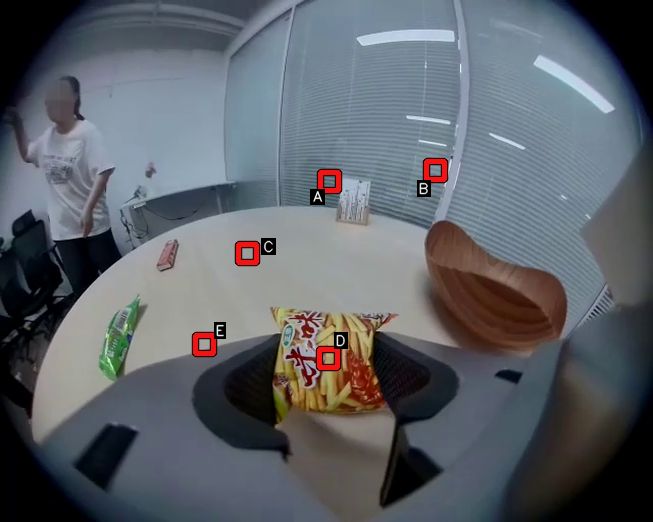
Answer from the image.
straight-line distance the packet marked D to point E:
12.6 centimetres
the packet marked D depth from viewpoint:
7.1 centimetres
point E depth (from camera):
11.2 centimetres
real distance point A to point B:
56.5 centimetres
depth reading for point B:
53.0 centimetres
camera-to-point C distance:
25.9 centimetres
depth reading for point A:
85.7 centimetres
